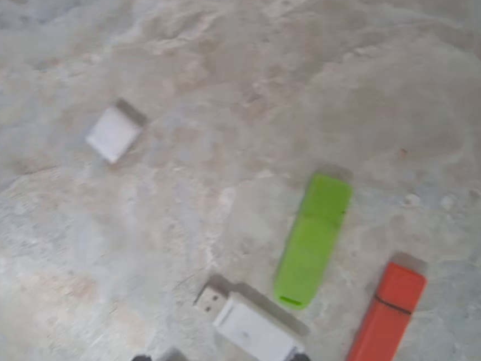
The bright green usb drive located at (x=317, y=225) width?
2.0cm
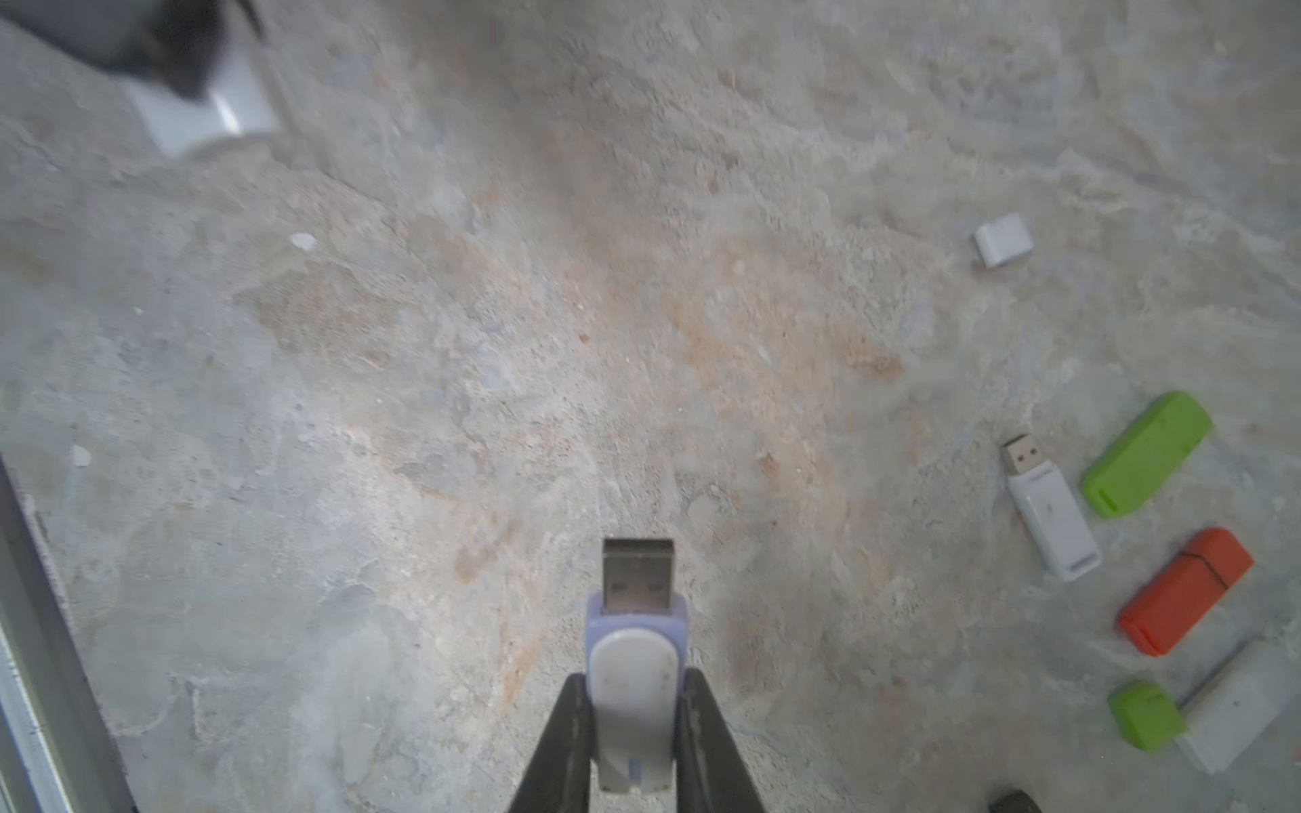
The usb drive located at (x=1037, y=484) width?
2.1cm
